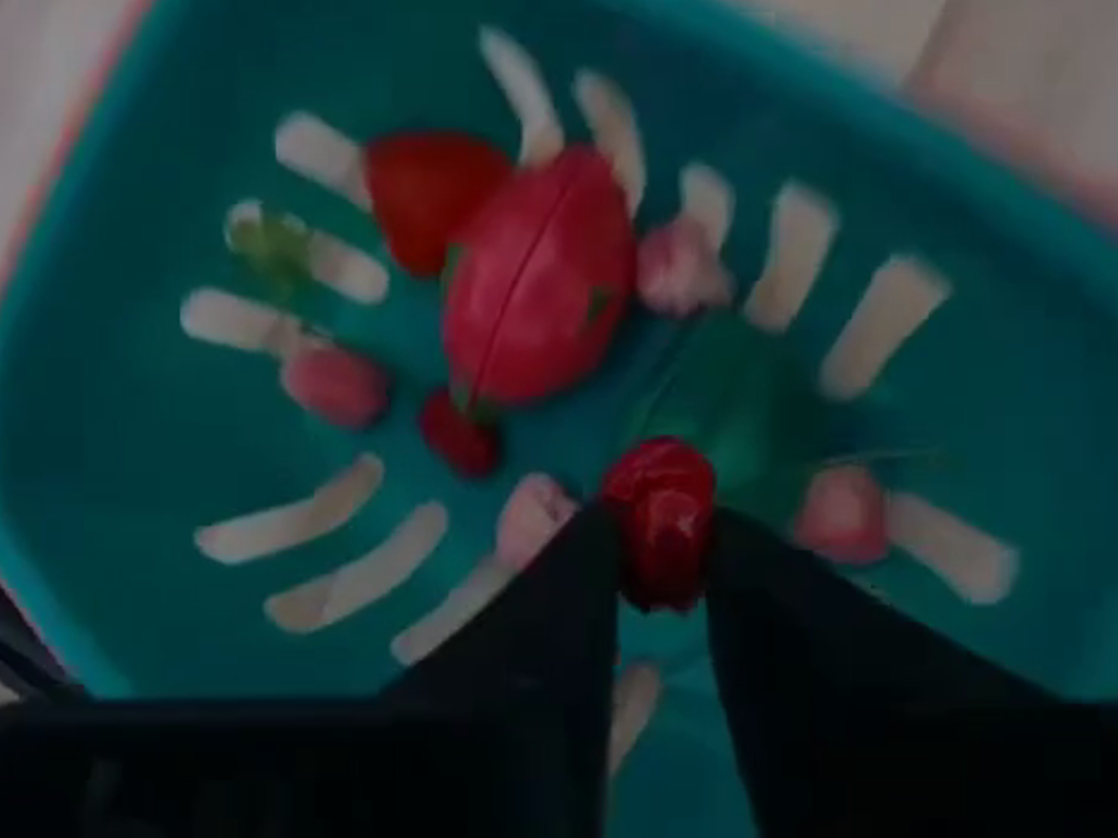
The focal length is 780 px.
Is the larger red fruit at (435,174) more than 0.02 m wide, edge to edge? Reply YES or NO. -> YES.
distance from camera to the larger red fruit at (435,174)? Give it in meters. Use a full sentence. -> The larger red fruit at (435,174) lies at roughly 0.211 m from the camera.
